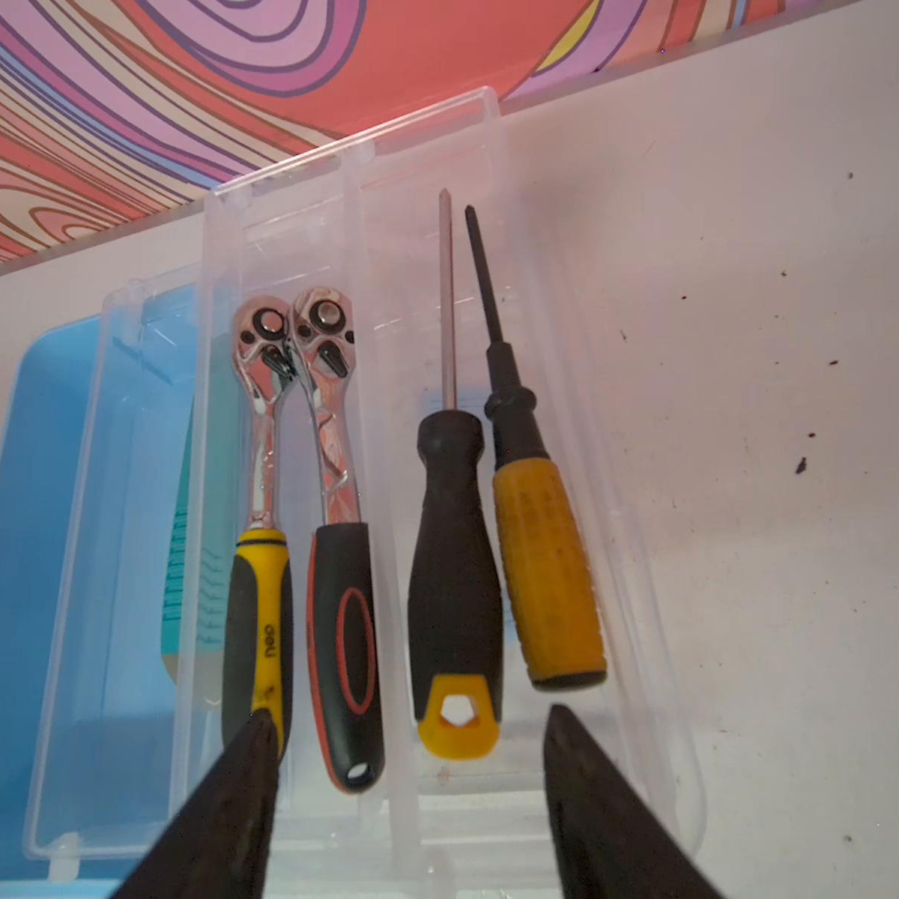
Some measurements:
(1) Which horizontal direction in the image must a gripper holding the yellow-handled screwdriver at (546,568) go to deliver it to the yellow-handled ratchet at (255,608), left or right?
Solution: Left.
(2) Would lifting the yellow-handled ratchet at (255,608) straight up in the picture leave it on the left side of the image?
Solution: Yes.
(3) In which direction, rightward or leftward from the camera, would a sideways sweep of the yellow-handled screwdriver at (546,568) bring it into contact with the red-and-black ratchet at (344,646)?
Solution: Leftward.
